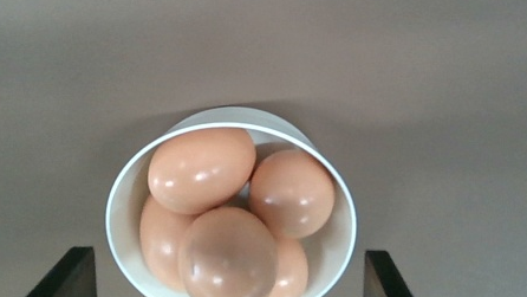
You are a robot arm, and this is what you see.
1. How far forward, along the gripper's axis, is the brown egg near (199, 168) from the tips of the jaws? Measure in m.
0.044 meters
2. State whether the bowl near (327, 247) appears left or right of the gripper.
right
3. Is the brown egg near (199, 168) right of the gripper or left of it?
left
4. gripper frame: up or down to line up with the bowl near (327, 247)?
down
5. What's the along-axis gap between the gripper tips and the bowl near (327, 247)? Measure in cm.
6.8 centimeters
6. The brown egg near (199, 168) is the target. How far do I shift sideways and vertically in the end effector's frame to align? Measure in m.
0.018 meters left, 0.021 meters up
